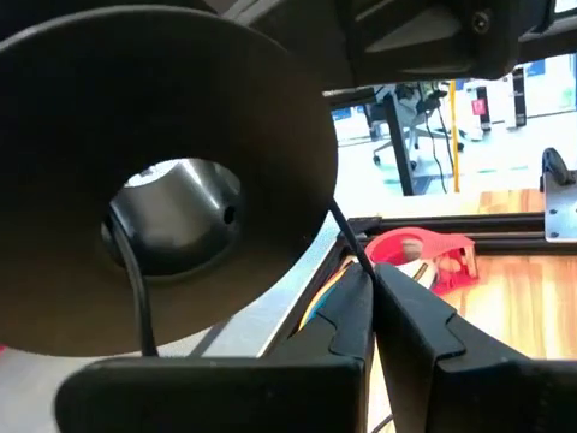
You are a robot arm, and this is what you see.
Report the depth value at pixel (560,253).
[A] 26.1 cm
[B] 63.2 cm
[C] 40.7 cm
[C]
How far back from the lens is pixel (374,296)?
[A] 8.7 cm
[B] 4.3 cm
[A]
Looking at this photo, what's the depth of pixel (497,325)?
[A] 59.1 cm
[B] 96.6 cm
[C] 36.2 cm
[C]
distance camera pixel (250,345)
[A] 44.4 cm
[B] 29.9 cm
[A]
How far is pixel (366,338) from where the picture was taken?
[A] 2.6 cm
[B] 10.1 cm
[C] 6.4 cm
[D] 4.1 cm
[C]
